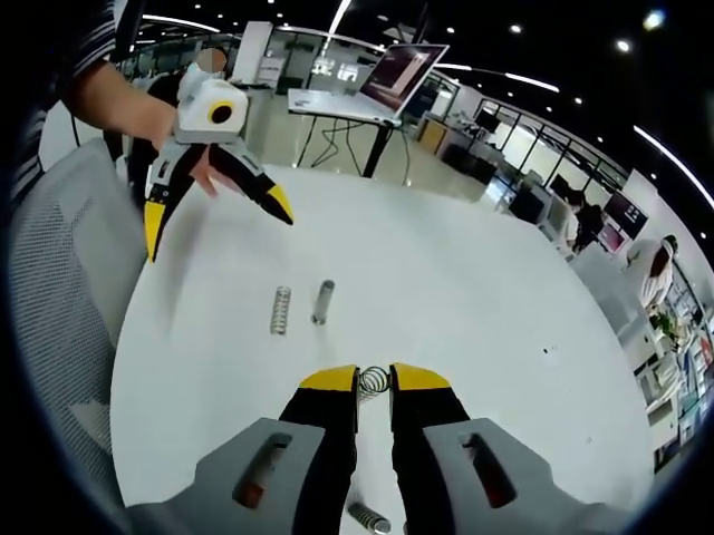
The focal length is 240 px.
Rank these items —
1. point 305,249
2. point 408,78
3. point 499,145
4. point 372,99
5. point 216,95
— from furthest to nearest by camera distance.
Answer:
point 499,145 > point 372,99 > point 408,78 > point 305,249 > point 216,95

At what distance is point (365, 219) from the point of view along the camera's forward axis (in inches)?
16.04

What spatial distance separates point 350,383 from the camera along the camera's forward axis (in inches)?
3.51

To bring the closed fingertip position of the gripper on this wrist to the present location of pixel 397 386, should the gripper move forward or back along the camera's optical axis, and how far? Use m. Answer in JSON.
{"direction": "back", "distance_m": 0.039}

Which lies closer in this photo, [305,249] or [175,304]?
[175,304]

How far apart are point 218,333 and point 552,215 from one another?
271.6cm

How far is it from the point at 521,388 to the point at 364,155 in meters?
2.907

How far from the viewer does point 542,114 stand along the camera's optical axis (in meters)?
3.443

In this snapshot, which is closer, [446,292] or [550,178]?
[446,292]

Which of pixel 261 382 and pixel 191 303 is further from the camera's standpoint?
pixel 191 303

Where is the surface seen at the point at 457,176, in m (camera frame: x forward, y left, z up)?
(4.175, -1.791, 1.718)

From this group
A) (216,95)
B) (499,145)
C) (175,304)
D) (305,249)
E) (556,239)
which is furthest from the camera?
(499,145)

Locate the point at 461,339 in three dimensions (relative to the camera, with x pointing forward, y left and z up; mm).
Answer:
(274, -121, -96)

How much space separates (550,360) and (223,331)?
0.476 metres

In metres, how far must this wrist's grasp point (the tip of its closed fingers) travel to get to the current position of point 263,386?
0.110

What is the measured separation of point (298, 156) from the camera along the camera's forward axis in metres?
2.269

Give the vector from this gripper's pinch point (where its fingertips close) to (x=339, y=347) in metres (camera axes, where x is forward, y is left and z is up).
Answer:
(0.096, 0.030, -0.020)

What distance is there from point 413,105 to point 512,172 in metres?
2.711

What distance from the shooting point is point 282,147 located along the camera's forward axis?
2.363 m

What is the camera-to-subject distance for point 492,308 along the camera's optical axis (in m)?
0.340

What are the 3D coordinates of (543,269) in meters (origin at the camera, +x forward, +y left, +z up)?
(0.546, -0.515, -0.015)

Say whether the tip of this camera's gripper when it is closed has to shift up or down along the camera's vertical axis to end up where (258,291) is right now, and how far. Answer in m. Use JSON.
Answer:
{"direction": "up", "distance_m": 0.032}

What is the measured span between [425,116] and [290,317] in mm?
5365

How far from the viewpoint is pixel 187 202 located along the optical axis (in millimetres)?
296

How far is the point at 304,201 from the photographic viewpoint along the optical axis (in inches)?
15.35

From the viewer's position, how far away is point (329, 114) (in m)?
0.427

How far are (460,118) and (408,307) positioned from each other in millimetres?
5699
